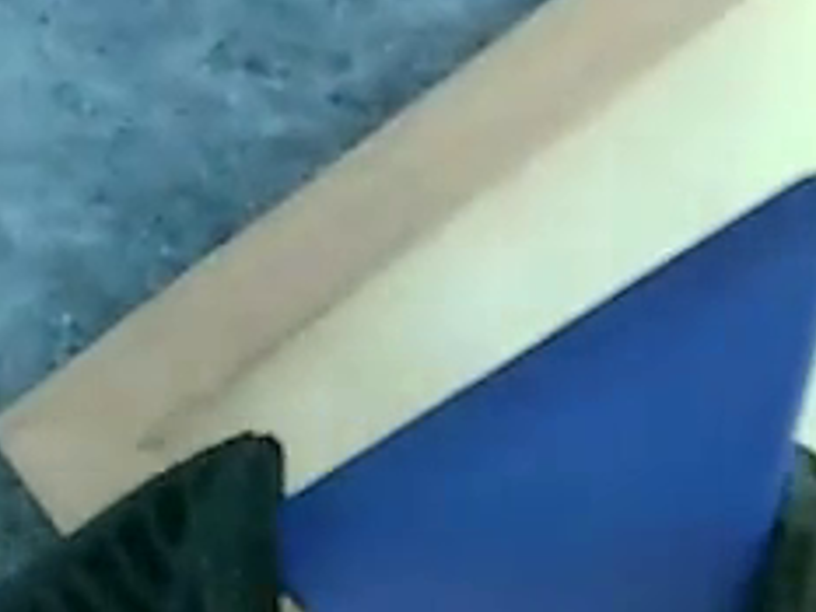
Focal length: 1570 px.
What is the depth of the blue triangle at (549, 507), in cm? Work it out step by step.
Physical size ≈ 2.9 cm
Edges: (367, 455), (757, 567)
Size in pixels = √((757 - 367)² + (567 - 455)²) = 406 px
Depth = focal length × physical size / size in pixels = 1570 × 2.9 / 406 = 11.2 cm
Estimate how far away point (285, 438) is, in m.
0.14
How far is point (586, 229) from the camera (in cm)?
14.7
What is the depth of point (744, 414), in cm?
11.0
